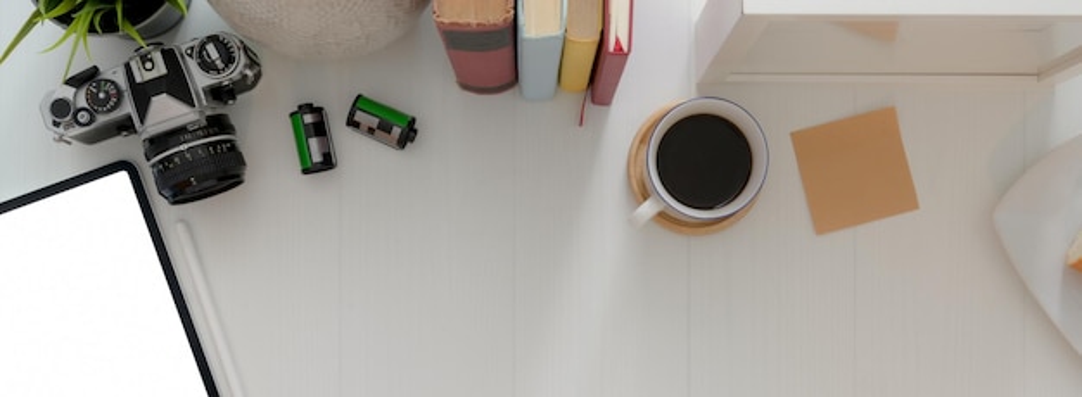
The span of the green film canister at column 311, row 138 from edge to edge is 2.3 centimeters.
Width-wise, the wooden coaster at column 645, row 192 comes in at 8.5 centimeters.
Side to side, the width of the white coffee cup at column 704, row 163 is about 8.2 centimeters.
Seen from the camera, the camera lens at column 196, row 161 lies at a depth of 84.6 centimeters.
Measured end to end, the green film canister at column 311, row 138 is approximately 4.8 centimeters.
